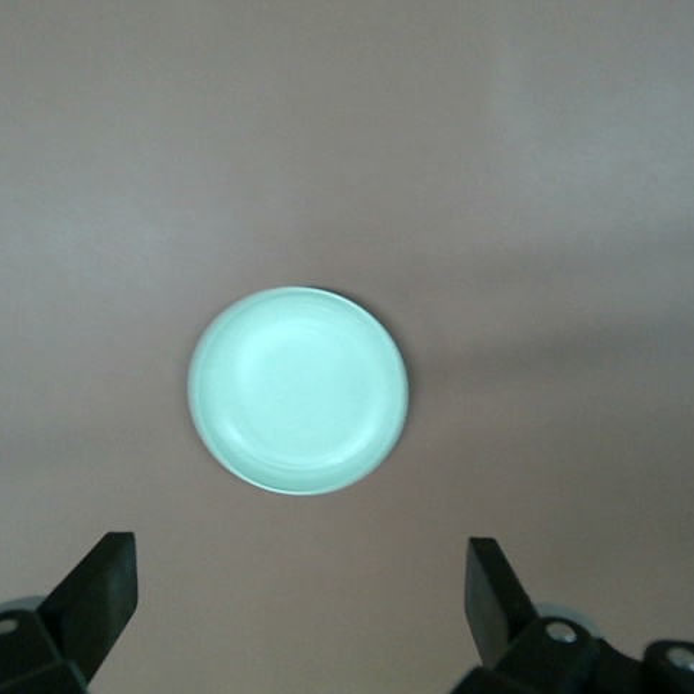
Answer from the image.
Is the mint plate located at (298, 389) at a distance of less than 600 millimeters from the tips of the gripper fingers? yes
